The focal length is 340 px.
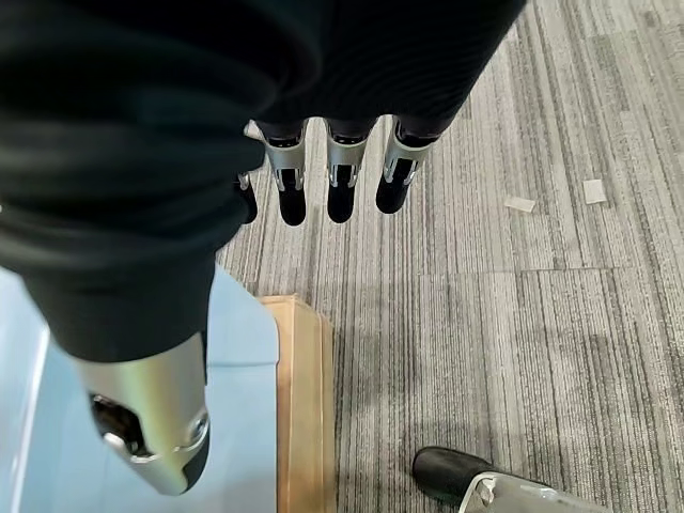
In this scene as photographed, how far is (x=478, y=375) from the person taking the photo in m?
0.52

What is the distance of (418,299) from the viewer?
574mm

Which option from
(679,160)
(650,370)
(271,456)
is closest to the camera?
(271,456)

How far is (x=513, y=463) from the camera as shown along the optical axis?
0.48m

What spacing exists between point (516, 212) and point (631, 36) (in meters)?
0.45

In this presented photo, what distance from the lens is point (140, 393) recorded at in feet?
0.21

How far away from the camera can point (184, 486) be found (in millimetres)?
87

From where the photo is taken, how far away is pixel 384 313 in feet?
1.90

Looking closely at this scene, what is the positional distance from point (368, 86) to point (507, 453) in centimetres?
56.5

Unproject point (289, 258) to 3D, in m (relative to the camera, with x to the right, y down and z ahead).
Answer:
(-0.071, -0.029, 0.652)

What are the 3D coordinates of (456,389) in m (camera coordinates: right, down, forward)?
(0.202, 0.180, 0.522)

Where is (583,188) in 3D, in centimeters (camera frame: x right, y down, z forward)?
(43.7, -14.3, 57.5)

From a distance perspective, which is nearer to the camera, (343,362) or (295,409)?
(295,409)

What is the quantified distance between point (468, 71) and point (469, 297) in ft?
1.73

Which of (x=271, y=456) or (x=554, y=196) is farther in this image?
(x=554, y=196)

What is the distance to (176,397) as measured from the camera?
7.1 cm

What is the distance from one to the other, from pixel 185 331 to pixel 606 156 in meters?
0.76

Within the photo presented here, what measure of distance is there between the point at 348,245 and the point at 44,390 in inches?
21.46

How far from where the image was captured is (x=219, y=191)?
2.32 inches

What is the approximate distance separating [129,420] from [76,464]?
0.283 ft

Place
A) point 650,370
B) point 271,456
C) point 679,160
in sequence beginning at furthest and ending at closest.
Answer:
point 679,160, point 650,370, point 271,456

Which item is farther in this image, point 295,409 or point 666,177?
point 666,177

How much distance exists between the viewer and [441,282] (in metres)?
0.57
